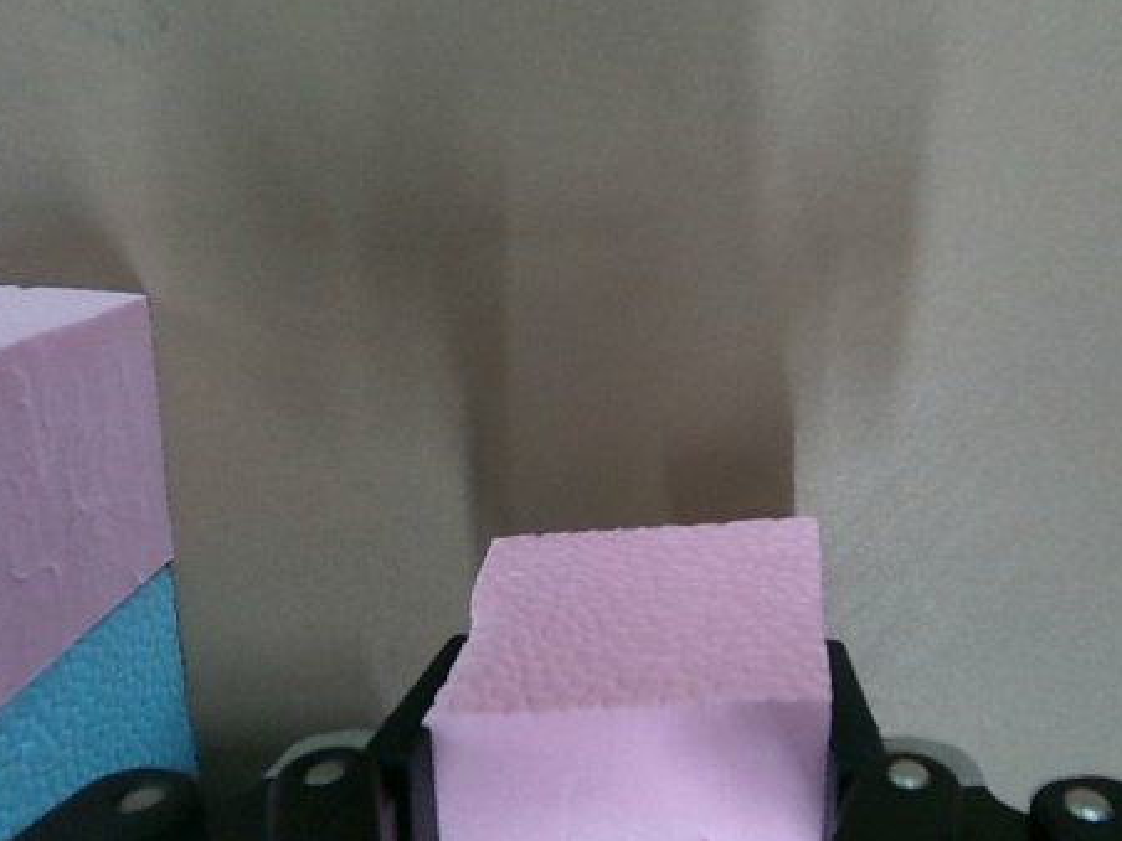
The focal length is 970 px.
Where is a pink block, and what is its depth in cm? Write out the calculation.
Position in the image: (33, 440)
Edges: (37, 291), (37, 673)
Apparent size = 673 - 291 = 382 px
Physical size ≈ 7.1 cm
Depth = focal length × physical size / apparent size = 970 × 7.1 / 382 = 18.0 cm
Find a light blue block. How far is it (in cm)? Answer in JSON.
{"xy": [98, 713], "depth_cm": 18.9}
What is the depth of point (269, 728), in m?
0.219
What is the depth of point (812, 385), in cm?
19.2
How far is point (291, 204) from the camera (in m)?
0.187
